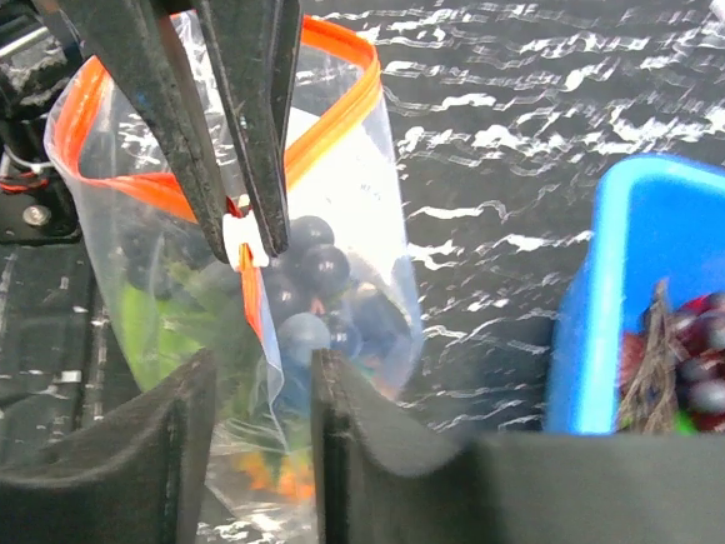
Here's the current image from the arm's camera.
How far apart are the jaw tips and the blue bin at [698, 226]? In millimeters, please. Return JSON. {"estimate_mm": 343}
